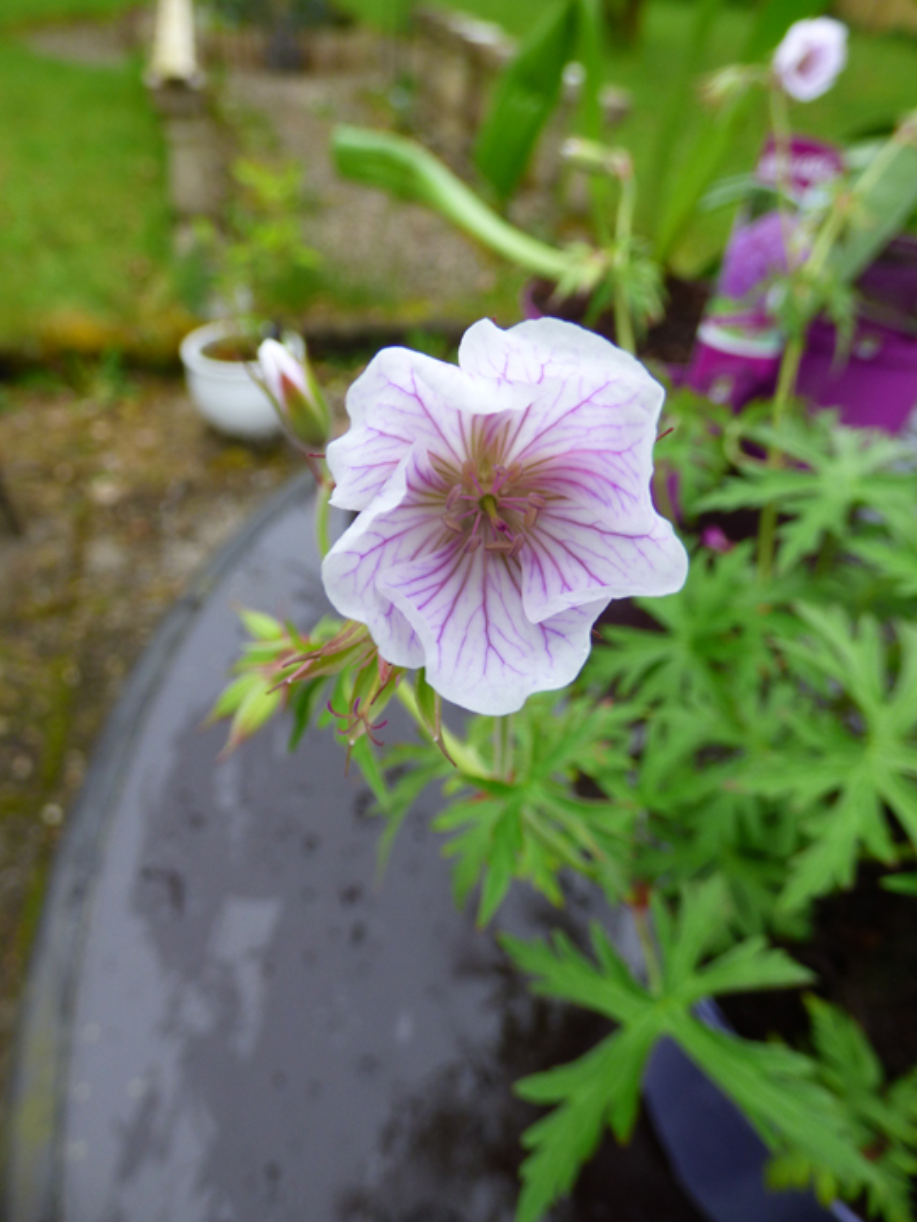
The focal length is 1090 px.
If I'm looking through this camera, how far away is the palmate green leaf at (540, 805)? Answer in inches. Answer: around 6.1 in
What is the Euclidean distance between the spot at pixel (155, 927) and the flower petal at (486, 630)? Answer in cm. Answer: around 10.3 cm
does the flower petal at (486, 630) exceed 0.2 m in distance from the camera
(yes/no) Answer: no
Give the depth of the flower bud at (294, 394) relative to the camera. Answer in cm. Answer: around 14.3 cm
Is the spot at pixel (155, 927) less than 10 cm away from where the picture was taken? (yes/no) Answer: no
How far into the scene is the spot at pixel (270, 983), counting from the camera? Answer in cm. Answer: around 17.8 cm
